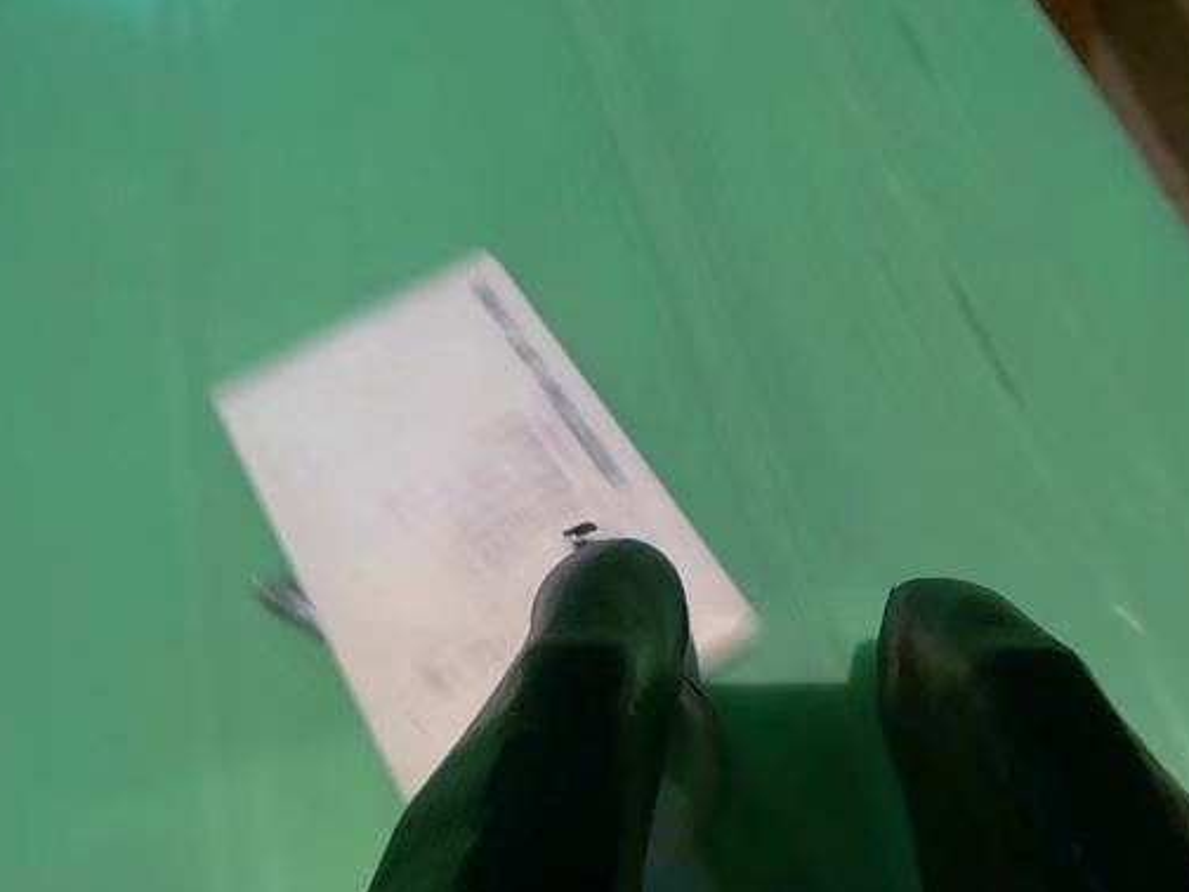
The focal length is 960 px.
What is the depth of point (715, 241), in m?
0.177
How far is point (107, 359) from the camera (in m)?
0.174
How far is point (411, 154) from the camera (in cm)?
18.9
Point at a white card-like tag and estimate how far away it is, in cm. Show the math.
Position in the image: (423, 449)
Edge pixels: (312, 601), (629, 443)
Apparent span = sqrt((629 - 312)**2 + (601 - 443)**2) = 354 px
True span ~ 5.1 cm
Depth = focal length * true span / apparent span = 960 * 5.1 / 354 = 13.8 cm
